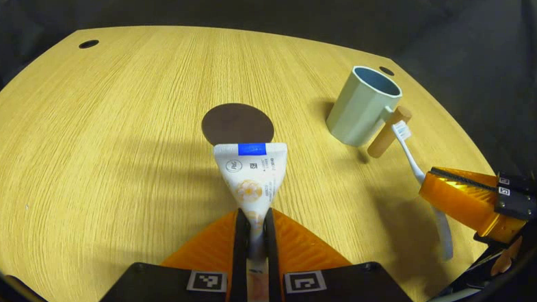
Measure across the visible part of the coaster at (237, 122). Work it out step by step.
True size ≈ 9.1 cm
Edges: (201, 124), (271, 121)
Size in the image = √((271 - 201)² + (124 - 121)²) = 70 px
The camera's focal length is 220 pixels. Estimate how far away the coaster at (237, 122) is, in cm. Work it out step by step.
Distance = focal length · true size / size in the image = 220 · 9.1 / 70 = 28.6 cm
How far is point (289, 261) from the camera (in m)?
0.077
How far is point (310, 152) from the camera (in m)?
0.259
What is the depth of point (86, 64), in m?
0.311
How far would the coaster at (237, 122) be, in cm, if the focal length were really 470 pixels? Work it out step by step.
Distance = focal length · true size / size in the image = 470 · 9.1 / 70 = 61.1 cm
